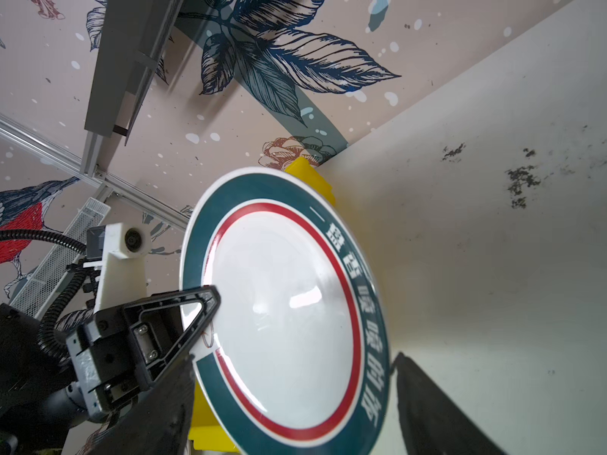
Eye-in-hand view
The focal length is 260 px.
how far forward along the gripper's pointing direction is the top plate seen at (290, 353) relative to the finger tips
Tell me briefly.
Approximately 5.0cm.
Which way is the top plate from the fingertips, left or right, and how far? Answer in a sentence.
It comes to 0.2cm left.
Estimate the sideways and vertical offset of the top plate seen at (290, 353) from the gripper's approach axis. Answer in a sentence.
The gripper should go 0.2cm left and 5.6cm down.
